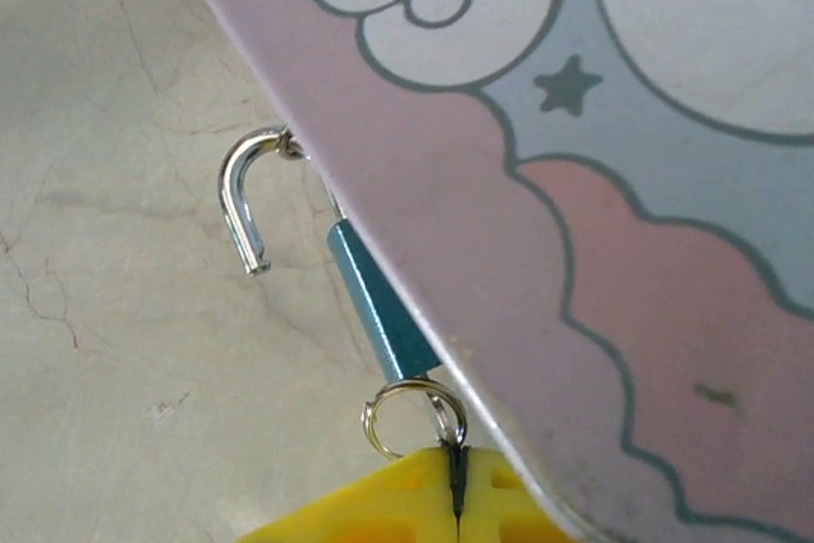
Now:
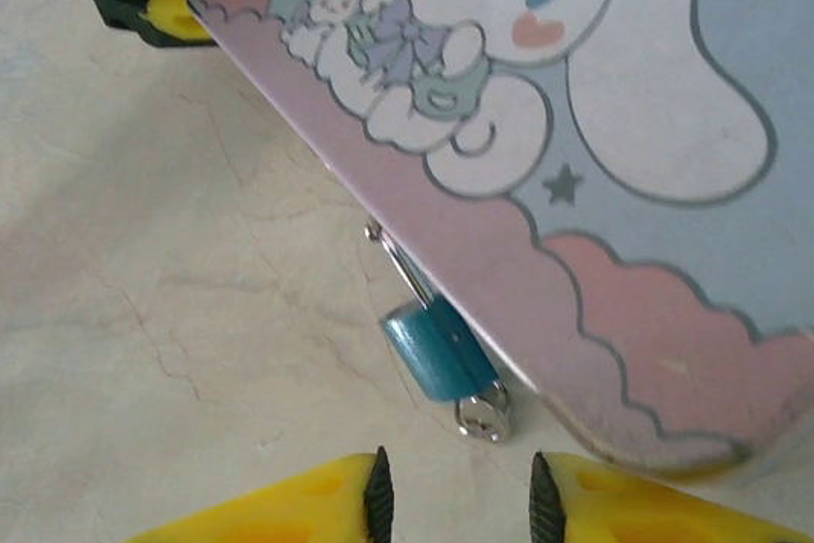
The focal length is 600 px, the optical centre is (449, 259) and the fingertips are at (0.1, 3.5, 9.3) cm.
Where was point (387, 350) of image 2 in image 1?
[333, 299]
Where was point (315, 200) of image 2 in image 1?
[251, 113]
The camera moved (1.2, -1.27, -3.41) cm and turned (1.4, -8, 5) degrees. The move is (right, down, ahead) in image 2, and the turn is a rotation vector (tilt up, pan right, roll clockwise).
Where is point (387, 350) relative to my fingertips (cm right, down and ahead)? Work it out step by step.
Same point in image 1: (333, 299)
Lens distortion: small
Corrected for the turn = (333, 299) rotated by (-1.4, 8, -5) degrees = (422, 319)
Shift in x = 422 - 387 = 35 px
Pixels from centre = 422 - 449 = -27 px
Depth = (focal length * move right - pixels from centre * move ahead) / shift = (600 * 1.2 - (-27) * (-3.41)) / 35 = (720 - 92.07) / 35 = 627.93 / 35 = 17.9 cm
Right of the camera = (x - centre x) * depth / focal length = (387 - 449) * 17.9 / 600 = -1.8 cm
Down from the camera = (y - centre y) * depth / focal length = (350 - 259) * 17.9 / 600 = 2.7 cm
From the fingertips = (right, down, depth) - fingertips = (-1.8, 2.7, 17.9) - (0.1, 3.5, 9.3) = (-1.9, -0.8, 8.6) cm
Between the fingers? no
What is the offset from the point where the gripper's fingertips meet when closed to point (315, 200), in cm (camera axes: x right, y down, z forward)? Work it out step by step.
Same point in image 1: (251, 113)
Lens distortion: small
Corrected for the turn = (251, 113) rotated by (-1.4, 8, -5) degrees = (330, 147)
Shift in y = 147 - 200 = -53 px
Pixels from centre = 147 - 259 = -112 px
Depth = (focal length * move down - pixels from centre * move ahead) / shift = (600 * (-1.27) - (-112) * (-3.41)) / (-53) = (-762 - 381.92) / (-53) = -1143.92 / (-53) = 21.6 cm
Right of the camera = (x - centre x) * depth / focal length = (315 - 449) * 21.6 / 600 = -4.8 cm
Down from the camera = (y - centre y) * depth / focal length = (200 - 259) * 21.6 / 600 = -2.1 cm
From the fingertips = (right, down, depth) - fingertips = (-4.8, -2.1, 21.6) - (0.1, 3.5, 9.3) = (-4.9, -5.6, 12.3) cm
Between the fingers? no
